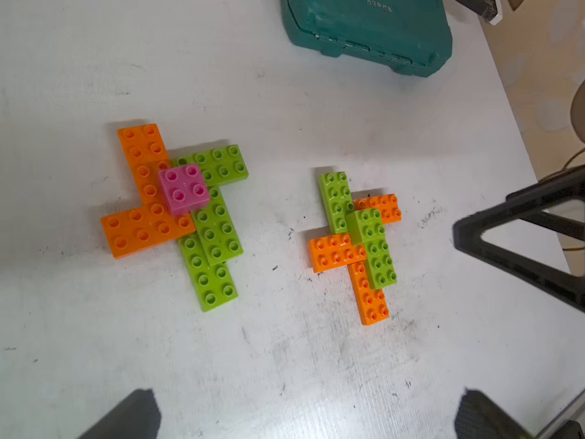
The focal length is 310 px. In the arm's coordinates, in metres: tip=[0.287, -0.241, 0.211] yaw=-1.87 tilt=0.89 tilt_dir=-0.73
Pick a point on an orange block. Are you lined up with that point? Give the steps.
Orange block: pixel (332, 251)
Spot straight below the gripper: (200, 363)
Error right in the picture ≈ 0.117 m
Error up in the picture ≈ 0.097 m
Picture right, in the arm's axes = (cos(yaw), sin(yaw)) = (cos(-1.87), sin(-1.87)) = (-0.295, -0.956)
Picture up, in the arm's axes = (-sin(yaw), cos(yaw)) = (0.956, -0.295)
Move = error right × picture right + error up × picture up = 0.117 × (-0.295, -0.956) + 0.097 × (0.956, -0.295) = (0.058, -0.140) m
New position = tip + move = (0.287, -0.241) + (0.058, -0.140) = (0.345, -0.381) m
Length of the move = √(0.058² + (-0.140)²) = 0.152 m
Lined up (within 0.02 m)? 0.152 ≥ 0.02, so no
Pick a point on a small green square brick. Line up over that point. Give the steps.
Small green square brick: pixel (212, 280)
Spot straight below the gripper: (200, 363)
Error right in the picture ≈ 0.001 m
Error up in the picture ≈ 0.063 m
Picture right, in the arm's axes = (cos(yaw), sin(yaw)) = (cos(-1.87), sin(-1.87)) = (-0.295, -0.956)
Picture up, in the arm's axes = (-sin(yaw), cos(yaw)) = (0.956, -0.295)
Move = error right × picture right + error up × picture up = 0.001 × (-0.295, -0.956) + 0.063 × (0.956, -0.295) = (0.060, -0.020) m
New position = tip + move = (0.287, -0.241) + (0.060, -0.020) = (0.347, -0.261) m
Length of the move = √(0.060² + (-0.020)²) = 0.063 m
Already lined up (within 0.02 m)? 0.063 ≥ 0.02, so no
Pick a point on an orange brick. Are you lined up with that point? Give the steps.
Orange brick: pixel (369, 299)
Spot straight below the gripper: (200, 363)
Error right in the picture ≈ 0.166 m
Error up in the picture ≈ 0.054 m
Picture right, in the arm's axes = (cos(yaw), sin(yaw)) = (cos(-1.87), sin(-1.87)) = (-0.295, -0.956)
Picture up, in the arm's axes = (-sin(yaw), cos(yaw)) = (0.956, -0.295)
Move = error right × picture right + error up × picture up = 0.166 × (-0.295, -0.956) + 0.054 × (0.956, -0.295) = (0.003, -0.175) m
New position = tip + move = (0.287, -0.241) + (0.003, -0.175) = (0.290, -0.416) m
Length of the move = √(0.003² + (-0.175)²) = 0.175 m
Lined up (within 0.02 m)? 0.175 ≥ 0.02, so no
